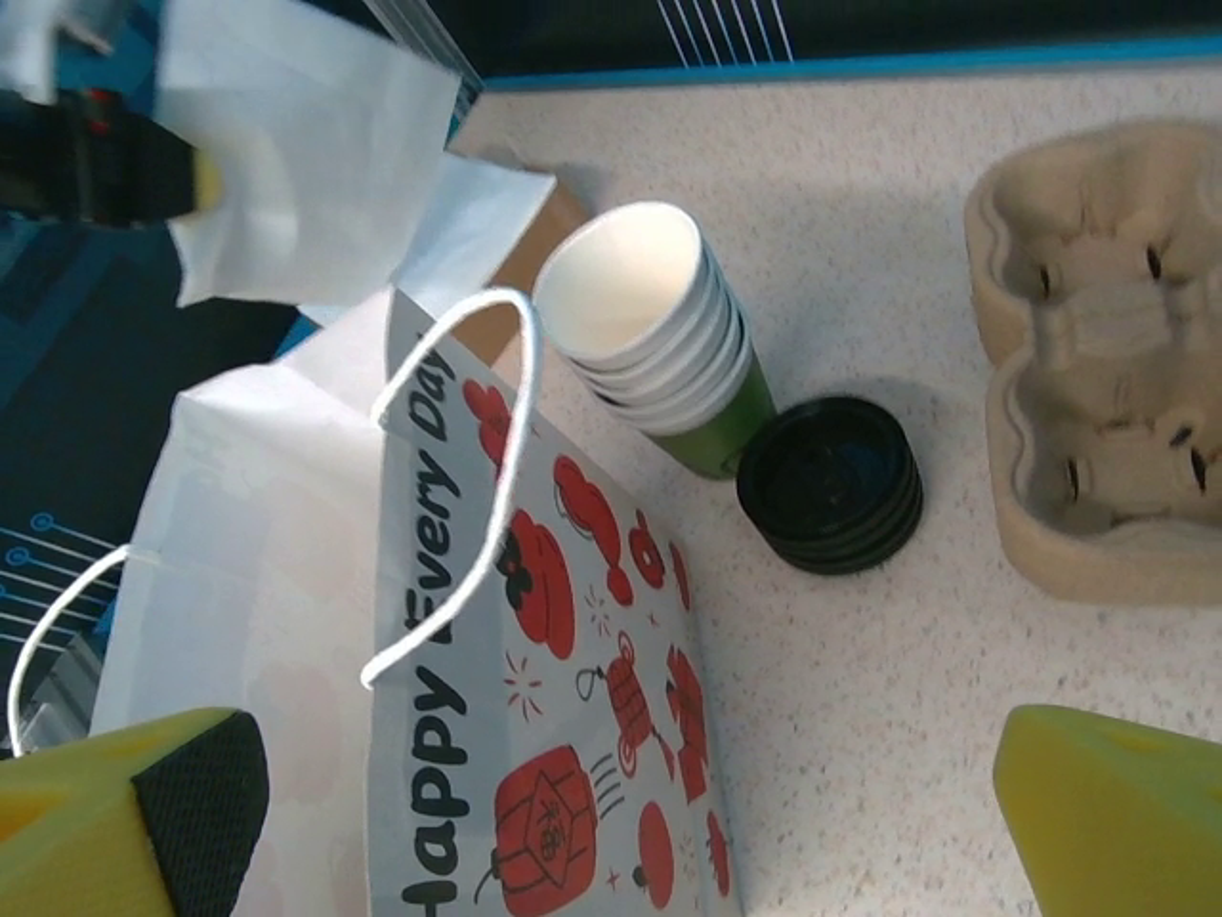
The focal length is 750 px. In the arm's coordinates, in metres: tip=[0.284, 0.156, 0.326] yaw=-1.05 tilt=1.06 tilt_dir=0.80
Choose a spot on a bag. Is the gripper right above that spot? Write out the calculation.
Bag: pixel (537, 749)
Where the gripper would land: (932, 859)
Gap right in the picture ≈ -0.090 m
Gap up in the picture ≈ 0.025 m
Picture right, in the arm's axes = (cos(yaw), sin(yaw)) = (cos(-1.05), sin(-1.05)) = (0.498, -0.867)
Picture up, in the arm's axes = (-sin(yaw), cos(yaw)) = (0.867, 0.498)
Move = gap right * picture right + gap up * picture up = -0.090 * (0.498, -0.867) + 0.025 * (0.867, 0.498) = (-0.023, 0.090) m
New position = tip + move = (0.284, 0.156) + (-0.023, 0.090) = (0.261, 0.246) m
Distance to move = sqrt((-0.023)^2 + 0.090^2) = 0.093 m
Lined up (within 0.02 m)? 0.093 >= 0.02, so no
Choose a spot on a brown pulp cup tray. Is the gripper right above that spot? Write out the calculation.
Brown pulp cup tray: pixel (1093, 228)
Where the gripper would land: (932, 859)
Gap right in the picture ≈ 0.139 m
Gap up in the picture ≈ 0.270 m
Picture right, in the arm's axes = (cos(yaw), sin(yaw)) = (cos(-1.05), sin(-1.05)) = (0.498, -0.867)
Picture up, in the arm's axes = (-sin(yaw), cos(yaw)) = (0.867, 0.498)
Move = gap right * picture right + gap up * picture up = 0.139 * (0.498, -0.867) + 0.270 * (0.867, 0.498) = (0.303, 0.014) m
New position = tip + move = (0.284, 0.156) + (0.303, 0.014) = (0.587, 0.170) m
Distance to move = sqrt(0.303^2 + 0.014^2) = 0.303 m
Lined up (within 0.02 m)? 0.303 >= 0.02, so no
